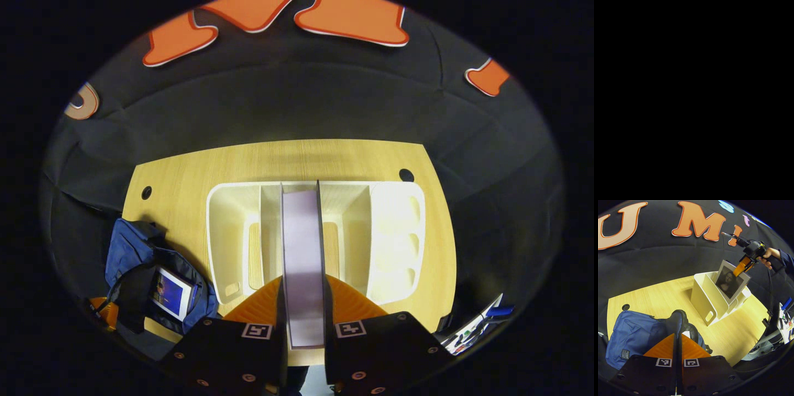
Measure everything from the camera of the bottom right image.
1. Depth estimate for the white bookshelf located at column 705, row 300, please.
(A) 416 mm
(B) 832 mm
(A) 416 mm
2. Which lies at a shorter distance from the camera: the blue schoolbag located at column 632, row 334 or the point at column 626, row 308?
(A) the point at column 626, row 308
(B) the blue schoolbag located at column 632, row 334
(B) the blue schoolbag located at column 632, row 334
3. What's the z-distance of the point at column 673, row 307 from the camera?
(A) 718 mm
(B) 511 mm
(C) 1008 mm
(B) 511 mm
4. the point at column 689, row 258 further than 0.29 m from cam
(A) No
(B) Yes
(B) Yes
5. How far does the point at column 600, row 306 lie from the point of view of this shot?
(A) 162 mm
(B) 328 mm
(B) 328 mm
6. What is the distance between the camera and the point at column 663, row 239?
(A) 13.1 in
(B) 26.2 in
(A) 13.1 in
